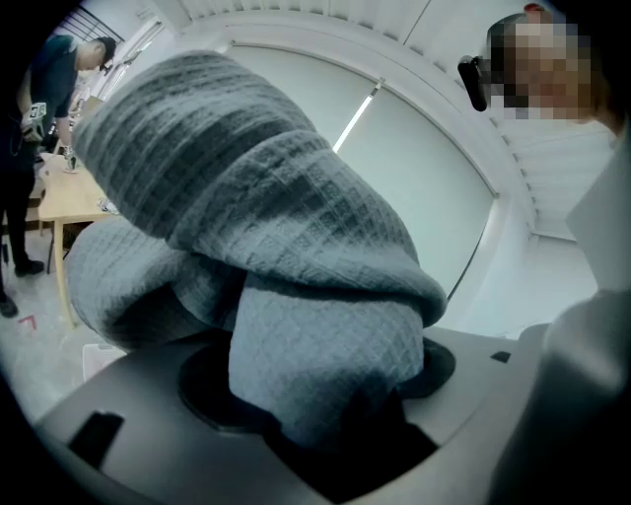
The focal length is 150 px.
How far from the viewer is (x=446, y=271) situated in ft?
3.944

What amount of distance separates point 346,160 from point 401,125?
0.608 metres

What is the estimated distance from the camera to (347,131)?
0.908 m

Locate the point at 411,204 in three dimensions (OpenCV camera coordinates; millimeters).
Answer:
(764, -368, 1054)

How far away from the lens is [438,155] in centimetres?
96.5

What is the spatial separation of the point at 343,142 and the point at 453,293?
180.7 cm

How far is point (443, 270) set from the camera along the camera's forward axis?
119.8 centimetres

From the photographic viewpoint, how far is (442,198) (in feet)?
3.441

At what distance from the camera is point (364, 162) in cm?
97.5

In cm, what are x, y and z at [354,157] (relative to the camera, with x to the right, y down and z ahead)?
(27.9, -68.6, 97.7)

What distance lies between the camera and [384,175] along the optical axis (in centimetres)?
99.9

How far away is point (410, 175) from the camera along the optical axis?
100.2 centimetres

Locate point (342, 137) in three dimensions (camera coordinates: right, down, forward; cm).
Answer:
(18.8, -81.6, 91.9)

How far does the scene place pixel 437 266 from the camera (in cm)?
118.6

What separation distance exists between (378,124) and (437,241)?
111.2 centimetres

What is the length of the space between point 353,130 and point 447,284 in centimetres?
168.7
